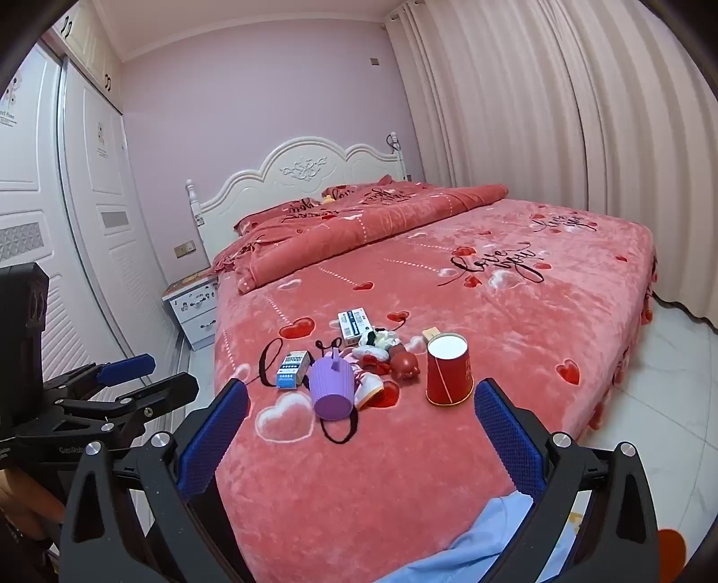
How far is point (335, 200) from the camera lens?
193.3cm

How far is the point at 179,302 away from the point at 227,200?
846 mm

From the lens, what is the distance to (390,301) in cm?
65.3

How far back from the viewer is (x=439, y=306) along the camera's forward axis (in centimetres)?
58.0

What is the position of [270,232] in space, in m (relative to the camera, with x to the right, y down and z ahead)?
(-0.455, -0.376, 1.356)

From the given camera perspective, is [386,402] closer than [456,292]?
Yes

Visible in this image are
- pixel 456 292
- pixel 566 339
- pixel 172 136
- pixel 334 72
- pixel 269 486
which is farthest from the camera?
pixel 334 72

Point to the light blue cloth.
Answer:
(489, 537)

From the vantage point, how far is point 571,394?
304mm

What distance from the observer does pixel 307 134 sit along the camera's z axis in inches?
76.45

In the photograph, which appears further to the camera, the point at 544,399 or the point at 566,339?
the point at 566,339

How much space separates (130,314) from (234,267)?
0.630 m

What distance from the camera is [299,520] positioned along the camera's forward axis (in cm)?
23.0

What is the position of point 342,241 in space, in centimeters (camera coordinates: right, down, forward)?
(-6.4, -25.2, 109.2)

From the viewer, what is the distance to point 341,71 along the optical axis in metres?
1.822

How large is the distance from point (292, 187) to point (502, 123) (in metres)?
1.714

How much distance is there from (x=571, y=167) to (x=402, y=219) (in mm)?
1252

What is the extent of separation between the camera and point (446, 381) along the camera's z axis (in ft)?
1.061
